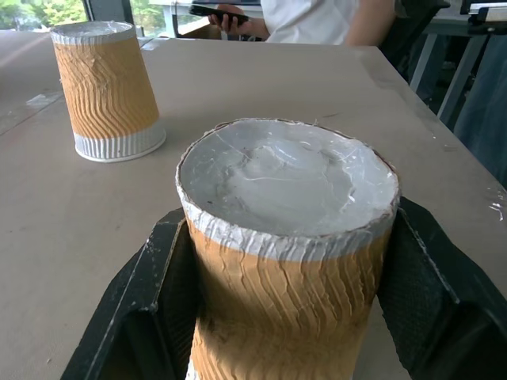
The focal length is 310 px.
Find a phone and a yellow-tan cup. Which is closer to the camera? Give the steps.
Phone: pixel (219, 15), depth ≈ 86.6 cm
Yellow-tan cup: pixel (112, 104), depth ≈ 21.8 cm
Compare the depths: 21.8 < 86.6
Closer: yellow-tan cup
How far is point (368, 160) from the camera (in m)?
0.084
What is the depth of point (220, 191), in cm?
7.4
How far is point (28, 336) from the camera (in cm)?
12.2
